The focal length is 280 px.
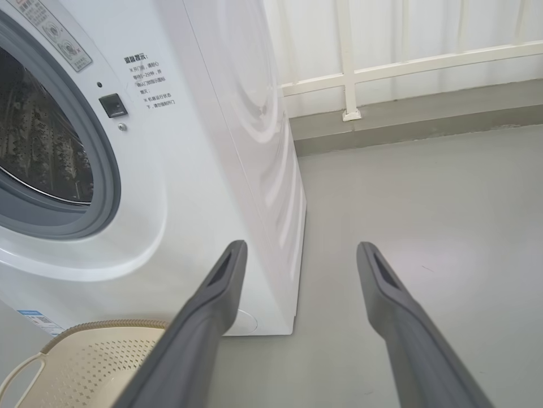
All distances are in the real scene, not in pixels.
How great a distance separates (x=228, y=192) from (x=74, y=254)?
1.062 ft

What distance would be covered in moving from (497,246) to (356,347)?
1.223 ft

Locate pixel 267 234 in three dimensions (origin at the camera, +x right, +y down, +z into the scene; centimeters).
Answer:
(-0.4, 4.6, 42.3)

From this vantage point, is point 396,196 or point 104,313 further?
point 396,196

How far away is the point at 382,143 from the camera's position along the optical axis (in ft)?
3.27

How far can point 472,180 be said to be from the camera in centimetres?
72.3

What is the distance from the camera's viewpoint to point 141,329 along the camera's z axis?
482 millimetres

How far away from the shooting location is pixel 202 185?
31.7 centimetres

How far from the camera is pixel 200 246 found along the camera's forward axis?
15.04 inches

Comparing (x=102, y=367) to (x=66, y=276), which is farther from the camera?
(x=102, y=367)

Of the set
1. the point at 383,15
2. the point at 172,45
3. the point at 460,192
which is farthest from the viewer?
the point at 383,15

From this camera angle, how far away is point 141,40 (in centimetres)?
23.4

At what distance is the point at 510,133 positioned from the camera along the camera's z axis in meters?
0.84

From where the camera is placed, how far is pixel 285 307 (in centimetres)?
47.5

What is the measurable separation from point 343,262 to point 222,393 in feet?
1.14

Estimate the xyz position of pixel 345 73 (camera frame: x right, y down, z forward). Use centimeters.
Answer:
(26.5, -46.5, 97.7)

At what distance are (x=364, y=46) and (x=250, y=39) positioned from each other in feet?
2.42
